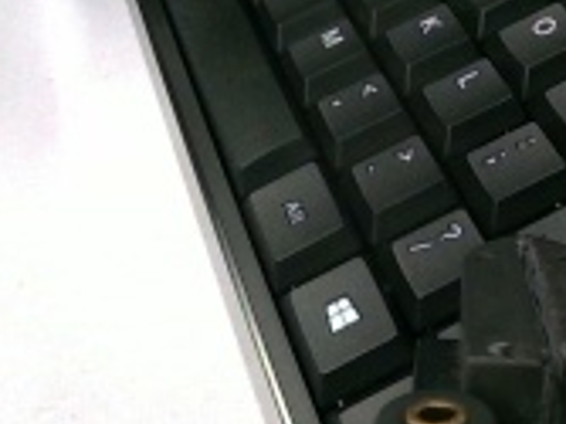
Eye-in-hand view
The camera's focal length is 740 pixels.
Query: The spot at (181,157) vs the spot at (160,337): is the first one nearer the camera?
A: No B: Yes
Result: A
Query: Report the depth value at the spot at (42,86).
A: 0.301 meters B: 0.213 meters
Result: B
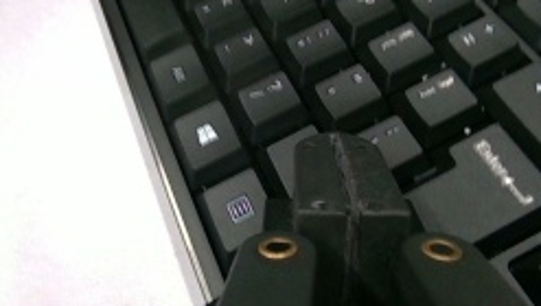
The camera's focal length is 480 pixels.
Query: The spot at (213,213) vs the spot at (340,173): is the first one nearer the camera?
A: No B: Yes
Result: A
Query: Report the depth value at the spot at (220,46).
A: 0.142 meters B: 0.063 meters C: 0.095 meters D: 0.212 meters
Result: A
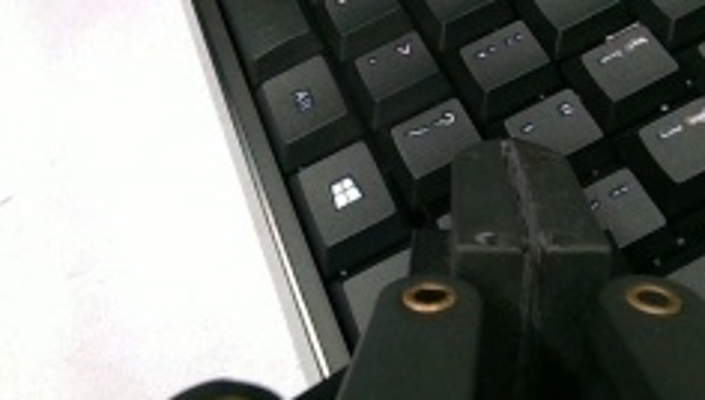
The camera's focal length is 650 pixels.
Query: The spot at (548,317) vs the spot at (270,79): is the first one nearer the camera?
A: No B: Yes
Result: B
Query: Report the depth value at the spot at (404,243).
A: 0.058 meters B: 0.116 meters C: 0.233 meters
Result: B
